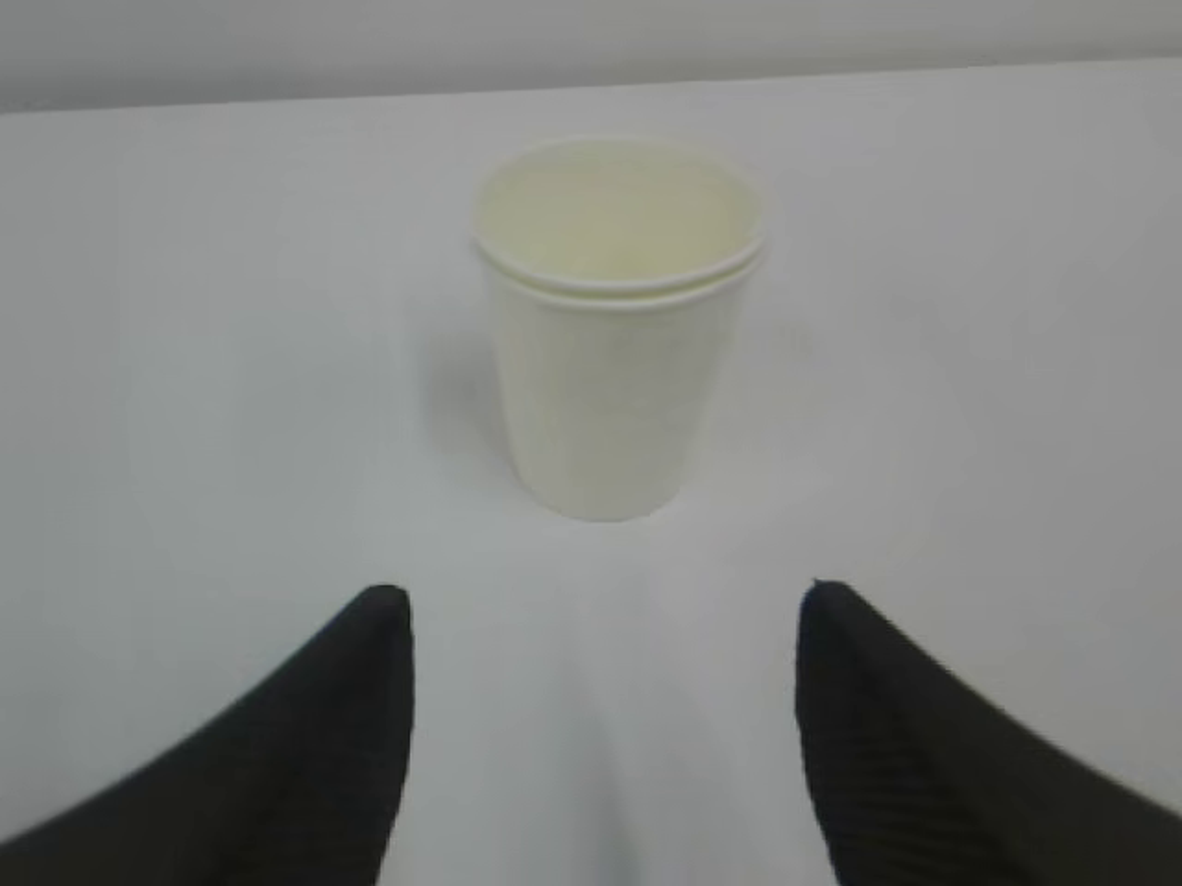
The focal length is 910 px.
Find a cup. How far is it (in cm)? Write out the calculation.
Pixel: (621, 244)
Opposite edges: (618, 137), (618, 519)
Apparent size = 519 - 137 = 382 px
Physical size ≈ 10.0 cm
Depth = focal length × physical size / apparent size = 910 × 10.0 / 382 = 23.8 cm
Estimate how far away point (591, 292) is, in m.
0.185
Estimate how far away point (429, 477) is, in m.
0.257
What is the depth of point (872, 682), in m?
0.091
